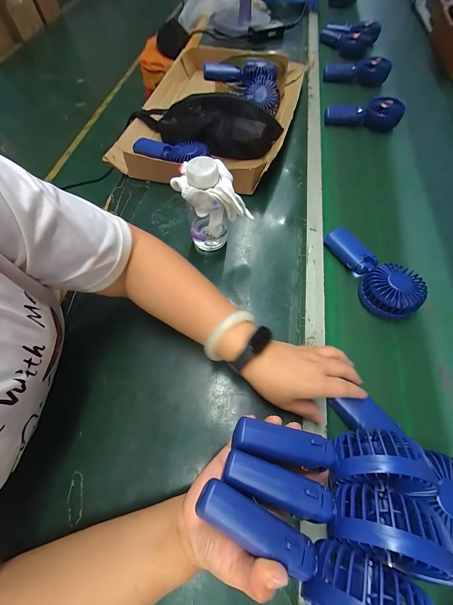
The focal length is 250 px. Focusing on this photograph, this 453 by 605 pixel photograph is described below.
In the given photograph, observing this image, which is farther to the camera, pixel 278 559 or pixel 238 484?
pixel 238 484

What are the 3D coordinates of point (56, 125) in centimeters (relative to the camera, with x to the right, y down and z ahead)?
(-112.8, -117.1, 164.7)

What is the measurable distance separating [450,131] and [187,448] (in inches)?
36.87

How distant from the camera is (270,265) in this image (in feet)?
1.42

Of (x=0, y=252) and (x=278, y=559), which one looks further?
(x=0, y=252)

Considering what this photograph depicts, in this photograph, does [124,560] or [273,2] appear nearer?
[124,560]

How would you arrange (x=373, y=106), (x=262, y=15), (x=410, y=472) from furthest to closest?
(x=262, y=15), (x=373, y=106), (x=410, y=472)

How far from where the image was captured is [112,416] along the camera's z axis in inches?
12.83

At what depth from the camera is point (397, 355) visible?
15.06 inches

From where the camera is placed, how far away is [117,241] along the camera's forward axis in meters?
0.28

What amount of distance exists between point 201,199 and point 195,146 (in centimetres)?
24.5

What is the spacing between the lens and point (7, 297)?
0.21 metres

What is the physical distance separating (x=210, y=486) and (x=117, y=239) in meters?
0.26

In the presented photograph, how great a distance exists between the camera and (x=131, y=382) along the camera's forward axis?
1.125 ft

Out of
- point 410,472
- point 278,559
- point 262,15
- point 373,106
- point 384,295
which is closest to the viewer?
point 278,559

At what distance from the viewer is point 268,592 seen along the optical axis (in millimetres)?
171

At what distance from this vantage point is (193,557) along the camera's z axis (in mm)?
219

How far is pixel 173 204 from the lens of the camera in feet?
1.63

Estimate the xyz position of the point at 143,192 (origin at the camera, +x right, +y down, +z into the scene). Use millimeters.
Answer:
(-172, -227, 515)

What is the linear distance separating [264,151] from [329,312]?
37.8cm

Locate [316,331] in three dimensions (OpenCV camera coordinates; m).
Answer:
(0.138, 0.045, 0.382)

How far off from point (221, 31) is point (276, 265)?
85.8 centimetres

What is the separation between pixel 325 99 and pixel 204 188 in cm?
74.7
